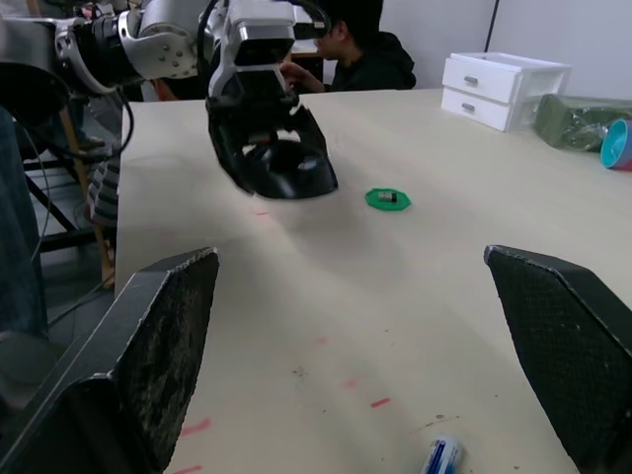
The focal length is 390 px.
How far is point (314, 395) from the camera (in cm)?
21.7
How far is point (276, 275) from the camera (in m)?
0.31
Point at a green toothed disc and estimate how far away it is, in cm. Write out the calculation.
Location: (386, 200)
Opposite edges: (365, 199), (410, 199)
Apparent size = 410 - 365 = 45 px
Real size ≈ 5.0 cm
Depth = focal length * real size / apparent size = 390 * 5.0 / 45 = 43.3 cm
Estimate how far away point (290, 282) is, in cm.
29.9
